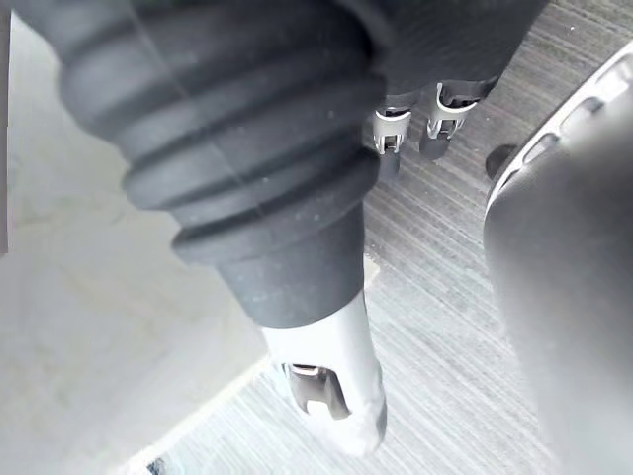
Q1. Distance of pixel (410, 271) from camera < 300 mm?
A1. No.

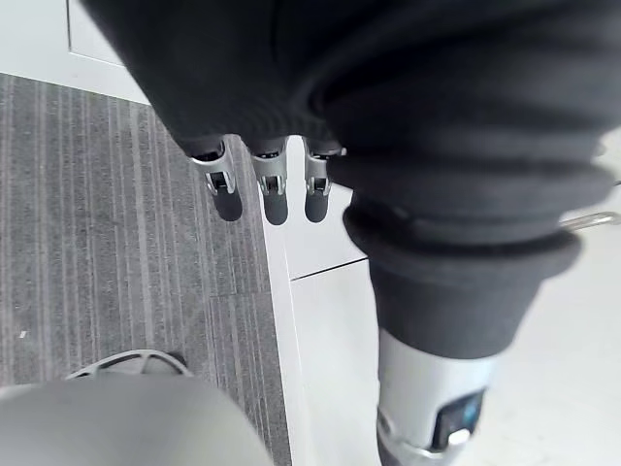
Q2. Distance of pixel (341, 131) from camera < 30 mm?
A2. No.

